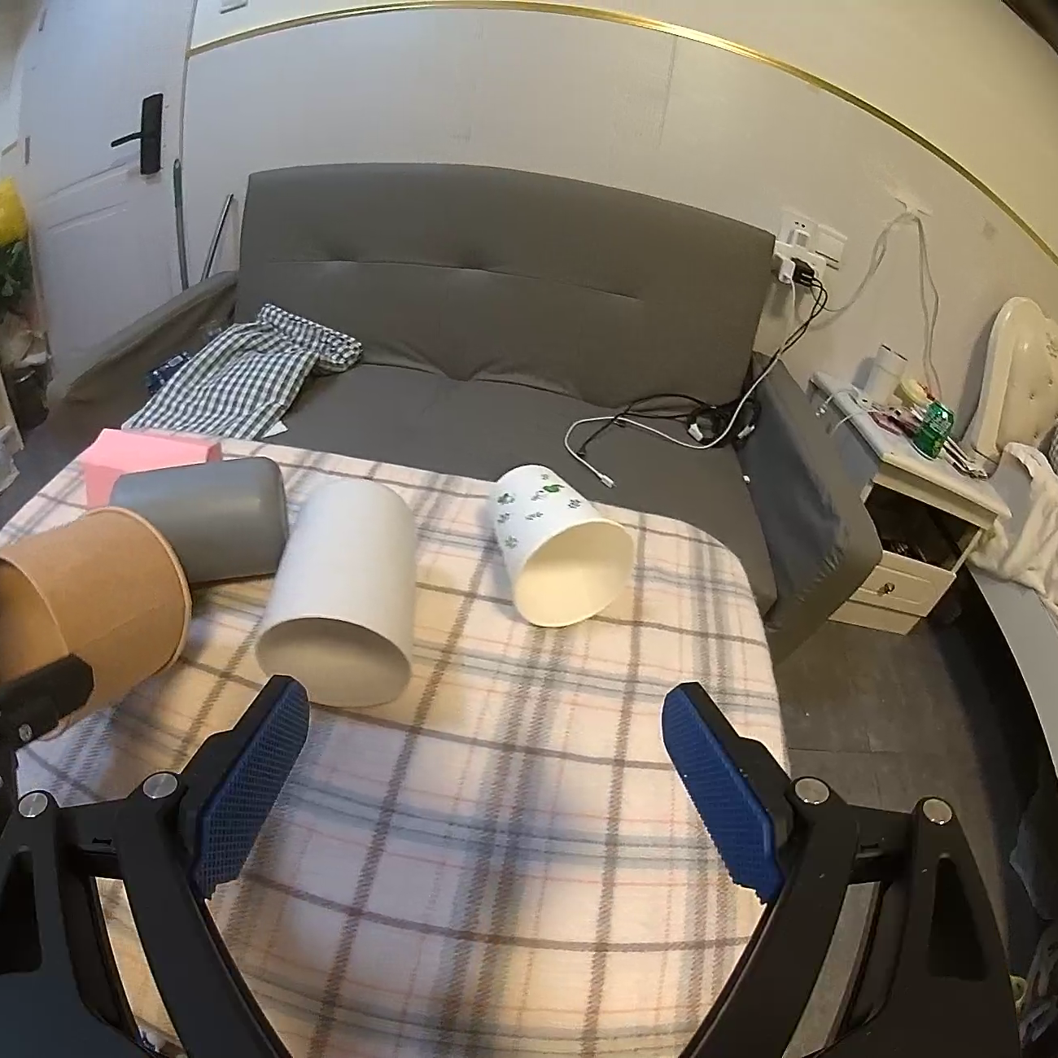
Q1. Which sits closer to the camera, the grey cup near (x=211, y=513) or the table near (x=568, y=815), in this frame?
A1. table

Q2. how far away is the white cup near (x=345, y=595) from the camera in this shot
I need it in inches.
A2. 7.7

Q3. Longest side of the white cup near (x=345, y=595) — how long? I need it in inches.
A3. 4.5

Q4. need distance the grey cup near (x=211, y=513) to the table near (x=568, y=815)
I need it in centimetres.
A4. 23.4

